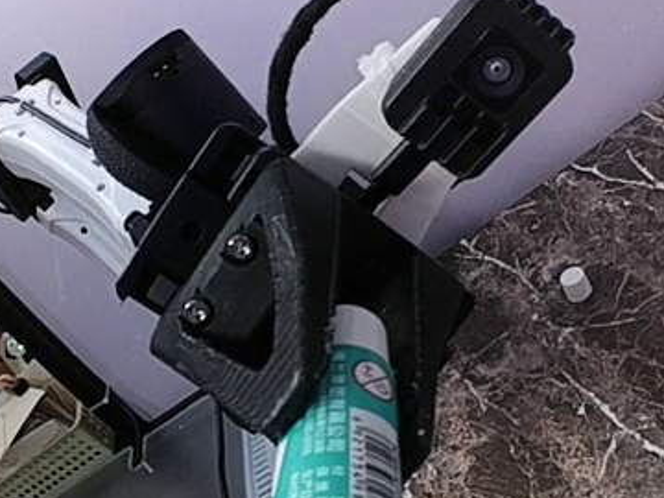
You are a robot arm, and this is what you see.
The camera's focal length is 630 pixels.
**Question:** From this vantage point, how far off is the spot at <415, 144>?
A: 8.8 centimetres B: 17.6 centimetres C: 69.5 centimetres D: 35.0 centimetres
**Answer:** B

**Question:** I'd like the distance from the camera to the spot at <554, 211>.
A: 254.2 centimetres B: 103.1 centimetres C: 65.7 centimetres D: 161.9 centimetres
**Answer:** C

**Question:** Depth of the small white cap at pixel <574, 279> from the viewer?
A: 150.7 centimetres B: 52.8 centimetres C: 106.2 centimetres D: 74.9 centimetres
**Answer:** B

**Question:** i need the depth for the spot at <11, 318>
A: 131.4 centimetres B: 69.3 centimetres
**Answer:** B

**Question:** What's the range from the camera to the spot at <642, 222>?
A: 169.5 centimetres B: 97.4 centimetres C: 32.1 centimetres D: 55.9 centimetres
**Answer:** D

